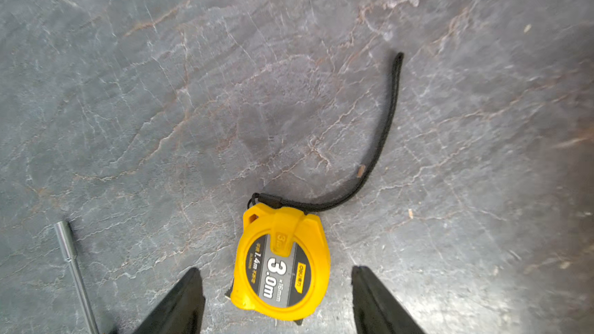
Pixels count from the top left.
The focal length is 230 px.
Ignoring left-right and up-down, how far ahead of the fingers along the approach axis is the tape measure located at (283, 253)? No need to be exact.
Roughly 33 millimetres.

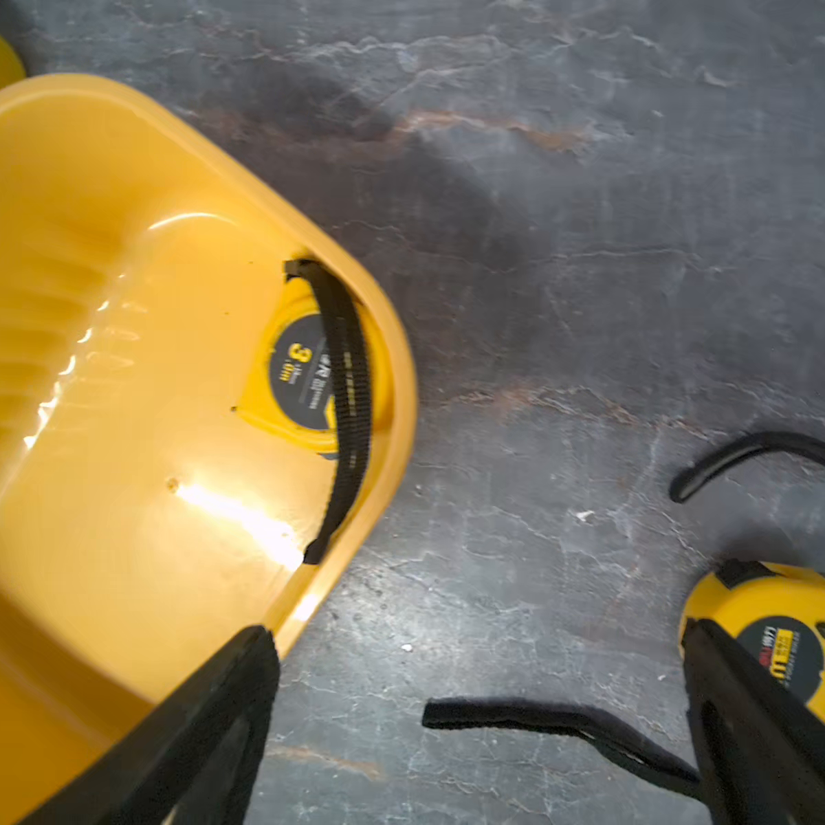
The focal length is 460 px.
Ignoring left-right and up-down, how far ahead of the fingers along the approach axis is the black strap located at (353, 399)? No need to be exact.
Roughly 74 millimetres.

